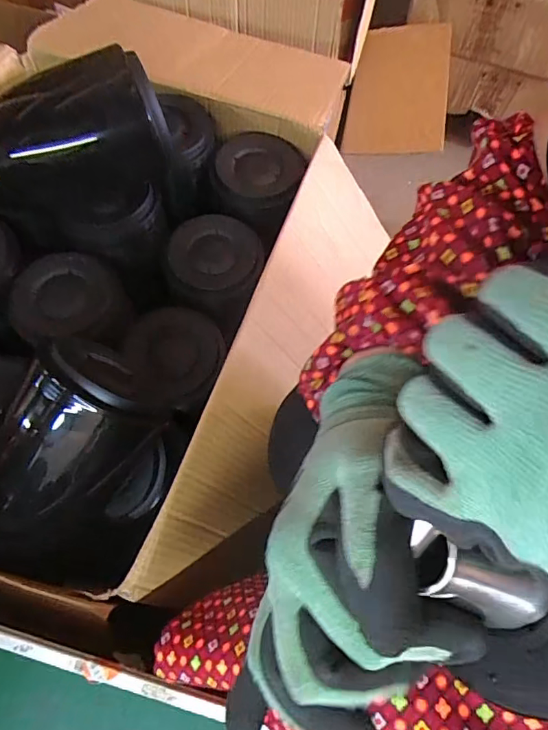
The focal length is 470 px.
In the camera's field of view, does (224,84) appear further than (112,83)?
Yes

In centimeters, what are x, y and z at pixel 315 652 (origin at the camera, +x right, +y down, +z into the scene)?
(1.6, 10.9, 17.9)

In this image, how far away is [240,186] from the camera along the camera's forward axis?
0.600 m

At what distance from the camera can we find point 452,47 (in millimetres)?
1307

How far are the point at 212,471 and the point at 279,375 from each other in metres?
0.141

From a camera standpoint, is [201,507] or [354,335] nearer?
[354,335]

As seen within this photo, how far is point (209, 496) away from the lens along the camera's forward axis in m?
0.467

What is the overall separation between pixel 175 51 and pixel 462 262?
0.715m

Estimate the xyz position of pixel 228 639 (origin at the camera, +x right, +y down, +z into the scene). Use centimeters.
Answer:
(-2.9, 17.6, 30.4)

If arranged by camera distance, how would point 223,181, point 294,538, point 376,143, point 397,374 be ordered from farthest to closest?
point 376,143 → point 223,181 → point 397,374 → point 294,538

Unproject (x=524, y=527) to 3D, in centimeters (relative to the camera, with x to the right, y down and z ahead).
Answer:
(7.1, 4.6, 13.4)

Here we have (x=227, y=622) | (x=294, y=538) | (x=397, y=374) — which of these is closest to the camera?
(x=294, y=538)

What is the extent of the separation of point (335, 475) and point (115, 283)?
0.456 metres

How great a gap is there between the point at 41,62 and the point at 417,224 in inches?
24.90

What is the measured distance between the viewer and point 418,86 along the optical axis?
109.6 centimetres

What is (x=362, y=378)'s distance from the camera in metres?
0.236

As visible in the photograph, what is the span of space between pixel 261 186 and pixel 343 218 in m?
0.119

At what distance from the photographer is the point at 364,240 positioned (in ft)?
2.273

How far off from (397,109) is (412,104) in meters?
0.038

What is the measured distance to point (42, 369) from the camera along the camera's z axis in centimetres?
36.9

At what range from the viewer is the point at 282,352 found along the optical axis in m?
0.554

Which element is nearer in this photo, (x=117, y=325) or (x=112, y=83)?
(x=112, y=83)

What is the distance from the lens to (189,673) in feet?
1.009
